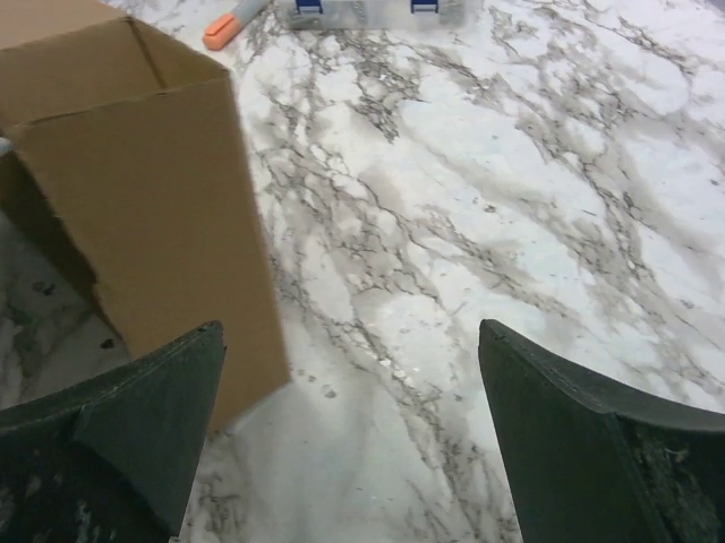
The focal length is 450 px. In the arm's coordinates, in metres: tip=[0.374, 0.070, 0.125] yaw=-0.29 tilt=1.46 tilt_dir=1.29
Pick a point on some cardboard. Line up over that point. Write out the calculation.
Cardboard: at (127, 186)
Where the gripper would land: (379, 425)
Gap right in the picture ≈ -0.063 m
Gap up in the picture ≈ 0.032 m
Picture right, in the arm's axes = (cos(yaw), sin(yaw)) = (cos(-0.29), sin(-0.29)) = (0.958, -0.286)
Picture up, in the arm's axes = (-sin(yaw), cos(yaw)) = (0.286, 0.958)
Move = gap right * picture right + gap up * picture up = -0.063 * (0.958, -0.286) + 0.032 * (0.286, 0.958) = (-0.051, 0.049) m
New position = tip + move = (0.374, 0.070) + (-0.051, 0.049) = (0.323, 0.119) m
Length of the move = sqrt((-0.051)^2 + 0.049^2) = 0.071 m
Lined up before moving (within 0.02 m)? 0.071 >= 0.02, so no
